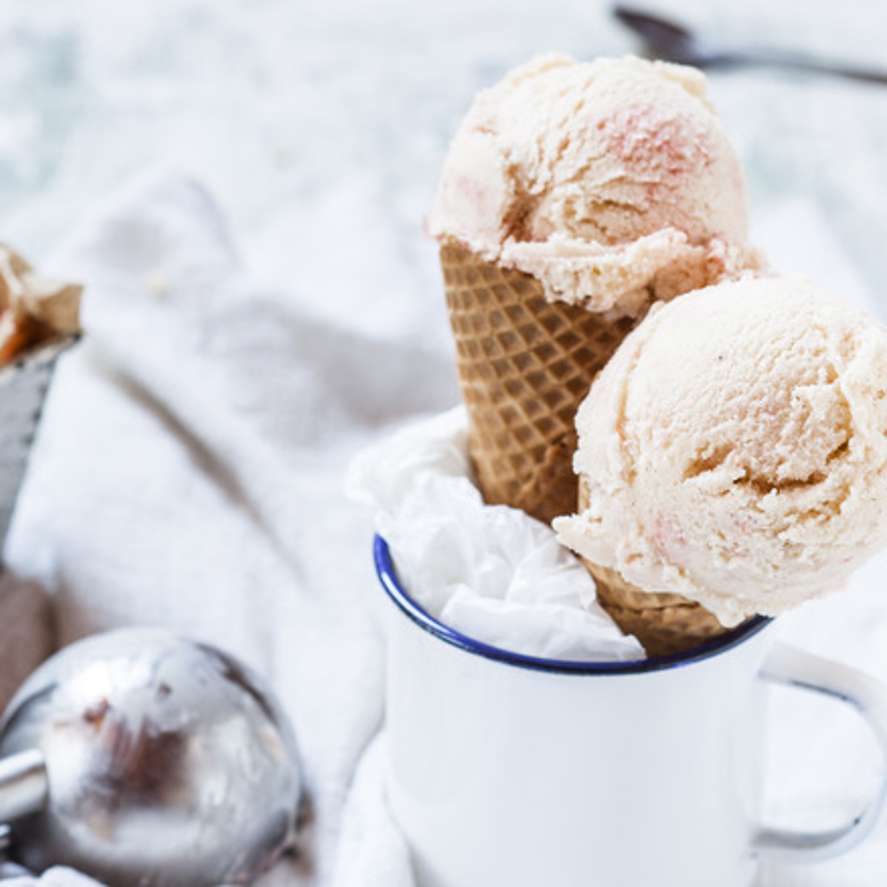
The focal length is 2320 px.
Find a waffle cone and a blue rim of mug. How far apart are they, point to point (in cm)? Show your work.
Waffle cone: pixel (521, 379), depth ~ 49.4 cm
Blue rim of mug: pixel (539, 661), depth ~ 47.9 cm
Gap across the image ~ 5.8 cm
Depth gap = 49.4 - 47.9 = 1.5 cm
Distance = sqrt(gap across the image**2 + depth gap**2) = sqrt(5.8**2 + 1.5**2) = 6.0 cm
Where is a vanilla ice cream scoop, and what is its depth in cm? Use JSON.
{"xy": [748, 446], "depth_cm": 44.4}
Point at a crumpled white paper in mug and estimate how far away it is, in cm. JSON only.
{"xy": [480, 551], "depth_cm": 50.1}
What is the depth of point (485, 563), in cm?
49.8
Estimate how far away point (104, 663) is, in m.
0.58
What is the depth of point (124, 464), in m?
0.70
